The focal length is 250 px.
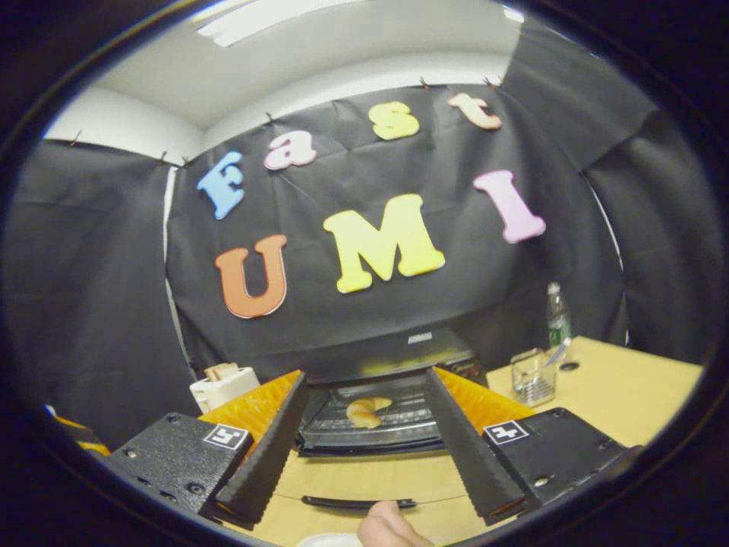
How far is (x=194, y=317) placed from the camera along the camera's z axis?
2.367 feet

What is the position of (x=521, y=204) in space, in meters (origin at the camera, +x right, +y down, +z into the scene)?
(0.547, -0.275, 0.691)

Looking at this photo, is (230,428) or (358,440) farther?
(358,440)

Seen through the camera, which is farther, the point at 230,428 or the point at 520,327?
the point at 520,327

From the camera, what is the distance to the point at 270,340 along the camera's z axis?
754 mm

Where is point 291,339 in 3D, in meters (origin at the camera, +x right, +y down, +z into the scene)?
(-0.242, 0.251, 0.759)

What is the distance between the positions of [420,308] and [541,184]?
707mm

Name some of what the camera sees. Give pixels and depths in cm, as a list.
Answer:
- toaster [224,386]: 49.4 cm

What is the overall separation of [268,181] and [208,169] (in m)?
0.38

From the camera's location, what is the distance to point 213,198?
875mm

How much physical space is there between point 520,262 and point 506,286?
0.344ft

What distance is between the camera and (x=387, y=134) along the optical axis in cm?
83.3

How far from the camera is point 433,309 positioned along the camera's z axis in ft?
2.38

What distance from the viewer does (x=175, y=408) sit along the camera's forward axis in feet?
1.78

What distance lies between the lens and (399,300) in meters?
0.76

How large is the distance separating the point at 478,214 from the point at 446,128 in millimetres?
457

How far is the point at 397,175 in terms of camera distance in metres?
0.81

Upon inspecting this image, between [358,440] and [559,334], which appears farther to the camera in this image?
[559,334]
